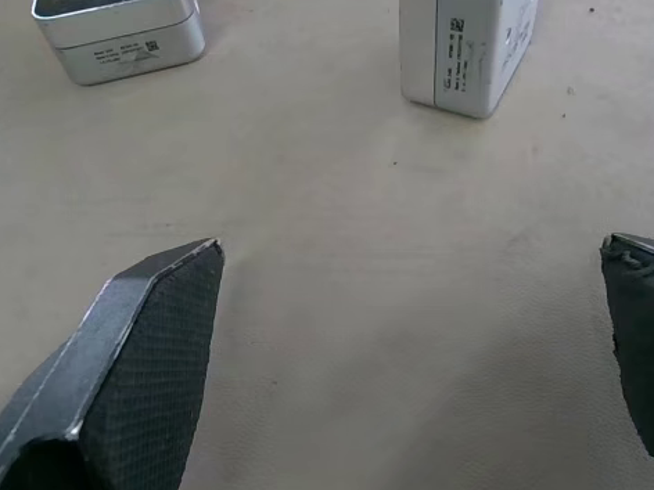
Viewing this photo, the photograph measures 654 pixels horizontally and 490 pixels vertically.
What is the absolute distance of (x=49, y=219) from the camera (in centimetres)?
13.4

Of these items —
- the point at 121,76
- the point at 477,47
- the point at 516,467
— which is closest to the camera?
the point at 516,467

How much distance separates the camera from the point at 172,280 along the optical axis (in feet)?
0.261

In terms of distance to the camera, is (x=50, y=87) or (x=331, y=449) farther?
(x=50, y=87)

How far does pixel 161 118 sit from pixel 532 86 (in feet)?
0.335

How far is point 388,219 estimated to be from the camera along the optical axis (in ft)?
0.400

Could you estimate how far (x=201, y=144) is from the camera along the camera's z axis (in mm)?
145

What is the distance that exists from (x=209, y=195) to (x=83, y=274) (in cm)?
3.2

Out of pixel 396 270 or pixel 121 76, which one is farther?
pixel 121 76

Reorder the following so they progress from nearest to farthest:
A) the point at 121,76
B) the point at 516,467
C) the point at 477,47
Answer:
the point at 516,467, the point at 477,47, the point at 121,76

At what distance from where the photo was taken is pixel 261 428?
98mm

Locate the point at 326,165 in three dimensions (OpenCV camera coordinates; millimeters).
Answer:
(0, -20, 134)

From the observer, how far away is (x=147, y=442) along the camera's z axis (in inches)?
2.75

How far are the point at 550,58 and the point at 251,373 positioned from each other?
11.6 centimetres

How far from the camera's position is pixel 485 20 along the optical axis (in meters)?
0.116

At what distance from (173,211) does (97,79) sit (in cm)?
6.4

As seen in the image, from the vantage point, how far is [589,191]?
12.0 centimetres

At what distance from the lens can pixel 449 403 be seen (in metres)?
0.096

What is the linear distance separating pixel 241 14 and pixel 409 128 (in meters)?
0.080

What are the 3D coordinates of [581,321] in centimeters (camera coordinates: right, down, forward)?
(4.8, 1.4, 10.1)

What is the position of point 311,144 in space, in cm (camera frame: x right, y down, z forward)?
(-0.4, -2.6, 13.9)

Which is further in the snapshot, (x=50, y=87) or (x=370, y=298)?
(x=50, y=87)
